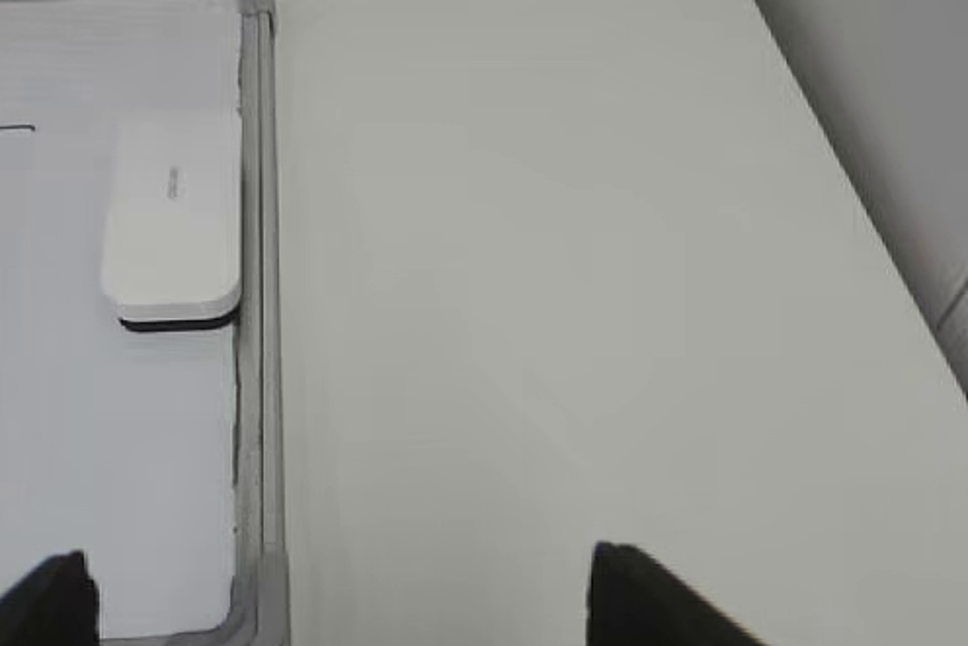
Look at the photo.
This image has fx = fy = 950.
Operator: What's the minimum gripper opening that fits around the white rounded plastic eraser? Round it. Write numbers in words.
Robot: six centimetres
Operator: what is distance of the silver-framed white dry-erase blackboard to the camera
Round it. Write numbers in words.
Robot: forty-five centimetres
